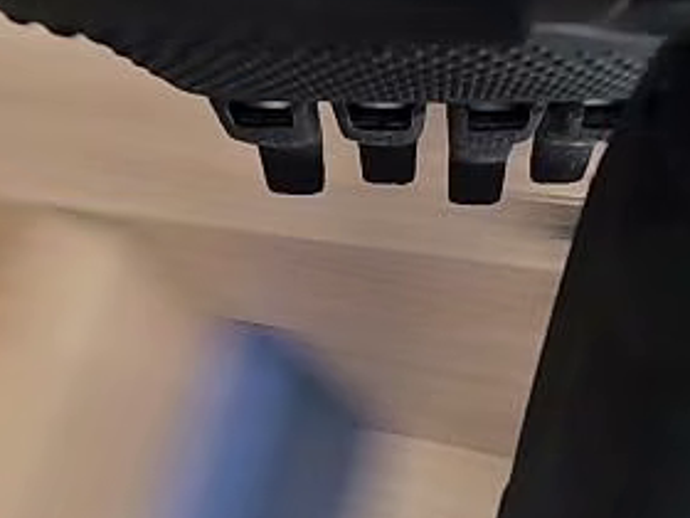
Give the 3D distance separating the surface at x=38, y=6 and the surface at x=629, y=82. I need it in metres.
0.05 m.
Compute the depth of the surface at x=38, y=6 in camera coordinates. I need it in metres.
0.06 m.
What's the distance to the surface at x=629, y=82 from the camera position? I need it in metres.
0.07 m.
